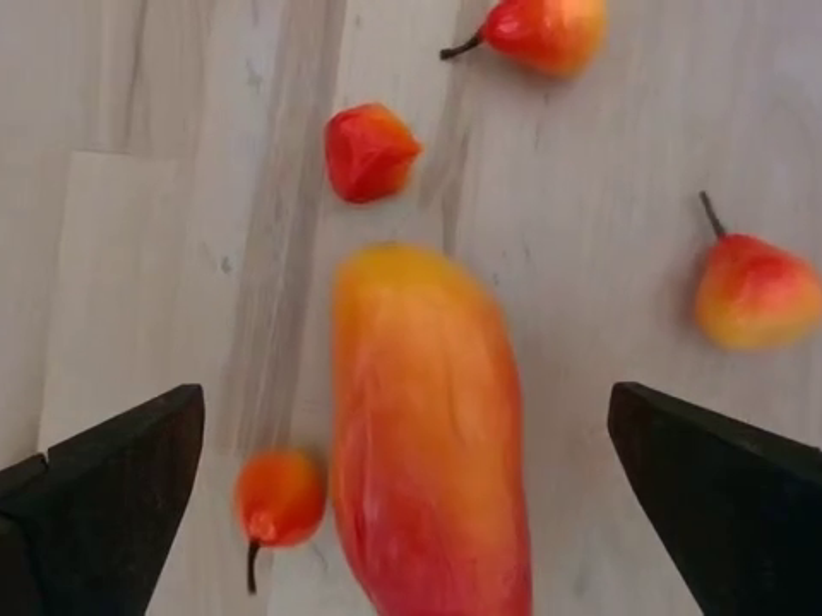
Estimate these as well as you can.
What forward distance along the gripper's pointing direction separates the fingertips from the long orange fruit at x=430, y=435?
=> ~25 mm
